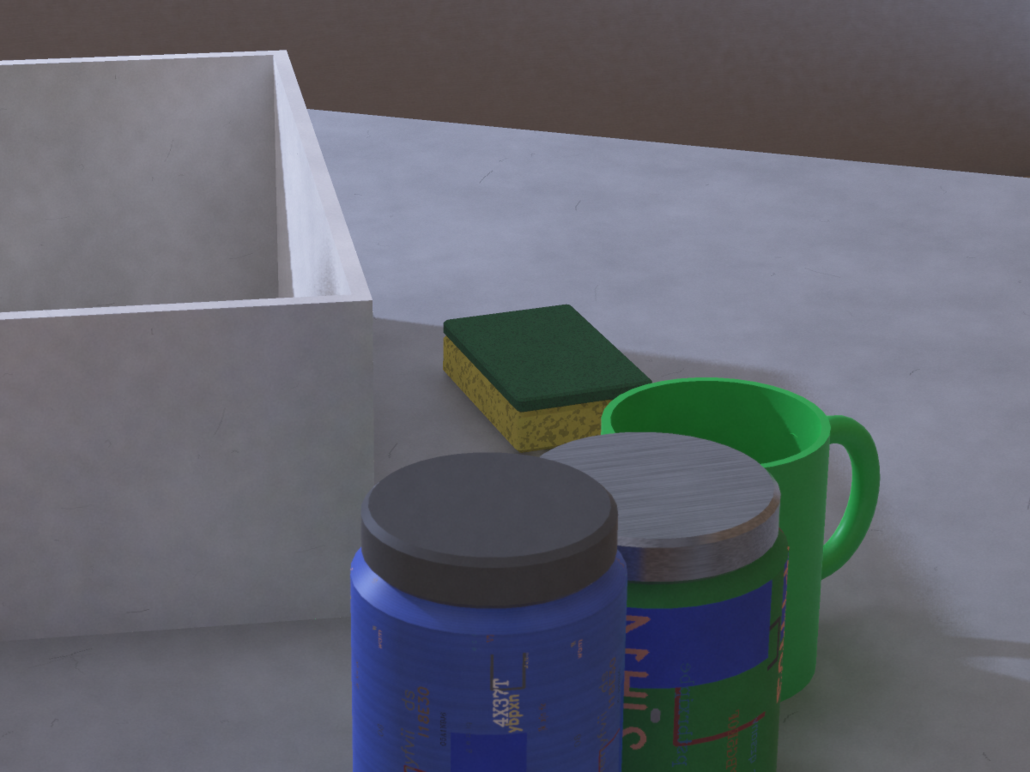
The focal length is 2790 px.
The z-distance from the camera to the sponge at [537, 373] is 1.130m.
Of the jar at [487, 619] and the point at [95, 305], the lower depth value goes to the jar at [487, 619].
By my estimate, the point at [312, 1] is 3.894m from the camera.
The point at [219, 551] lies at roughly 0.968m from the camera.
Checking the point at [75, 192] against the point at [537, 731], the one with less depth is the point at [537, 731].
The estimated depth of the point at [548, 691] from the camera is 0.734m.
The point at [537, 731] lies at a distance from the jar at [487, 619] of about 0.036m.
The z-distance from the camera to the point at [681, 384] is 0.959m.
